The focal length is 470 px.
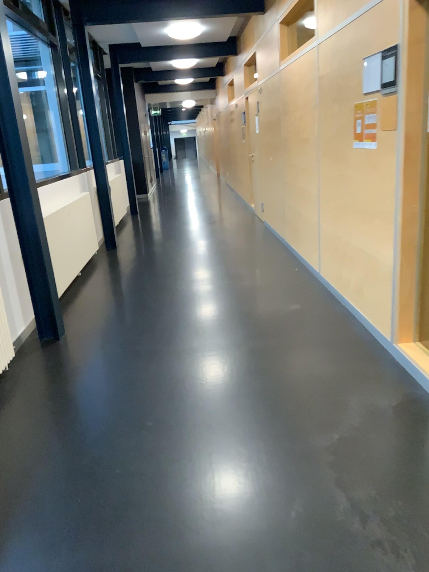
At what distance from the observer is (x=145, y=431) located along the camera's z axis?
2395 millimetres

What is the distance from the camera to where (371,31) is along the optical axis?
9.44ft

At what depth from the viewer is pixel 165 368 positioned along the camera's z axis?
304 cm

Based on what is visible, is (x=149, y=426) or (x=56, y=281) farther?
(x=56, y=281)

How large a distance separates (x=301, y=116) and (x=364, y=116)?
167cm

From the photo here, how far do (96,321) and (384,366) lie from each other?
2.28 m

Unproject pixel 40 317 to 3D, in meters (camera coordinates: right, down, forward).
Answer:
(-1.32, 0.29, 3.61)

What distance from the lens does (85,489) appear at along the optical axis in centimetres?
202

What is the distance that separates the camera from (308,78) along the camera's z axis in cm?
429

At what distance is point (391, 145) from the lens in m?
2.71

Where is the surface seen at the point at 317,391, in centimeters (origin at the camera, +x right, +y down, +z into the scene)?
(58, 62, 263)

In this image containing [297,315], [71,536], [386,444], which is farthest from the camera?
[297,315]

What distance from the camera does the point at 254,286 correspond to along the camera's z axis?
176 inches

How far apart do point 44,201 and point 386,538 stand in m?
3.91

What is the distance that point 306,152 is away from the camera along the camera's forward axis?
15.0 feet

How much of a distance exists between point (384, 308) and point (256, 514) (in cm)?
169

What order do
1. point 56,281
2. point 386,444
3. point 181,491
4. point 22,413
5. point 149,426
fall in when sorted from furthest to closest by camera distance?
point 56,281
point 22,413
point 149,426
point 386,444
point 181,491

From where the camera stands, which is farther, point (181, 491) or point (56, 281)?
point (56, 281)

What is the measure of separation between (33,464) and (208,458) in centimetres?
81

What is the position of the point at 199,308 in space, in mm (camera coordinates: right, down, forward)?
(-124, 243, 4016)

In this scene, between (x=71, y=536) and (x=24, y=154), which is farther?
(x=24, y=154)

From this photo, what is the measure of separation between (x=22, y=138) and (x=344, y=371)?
8.83ft

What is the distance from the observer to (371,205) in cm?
312
